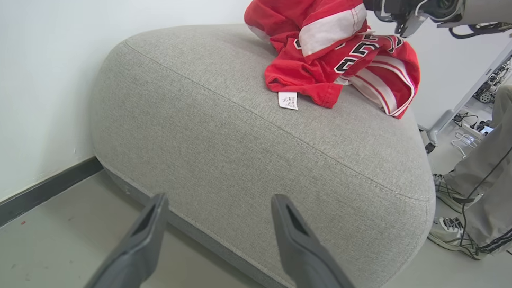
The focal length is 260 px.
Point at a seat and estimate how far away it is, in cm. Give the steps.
Location: (223, 138)
Opposite edges: (96, 77), (424, 240)
Size in pixels = sqrt((424 - 96)^2 + (240 - 77)^2) = 366 px
Actual size ≈ 51.9 cm
Distance = focal length * actual size / size in pixels = 260 * 51.9 / 366 = 36.9 cm
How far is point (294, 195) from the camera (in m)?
0.325
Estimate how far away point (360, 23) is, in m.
0.327
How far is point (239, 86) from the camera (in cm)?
34.5
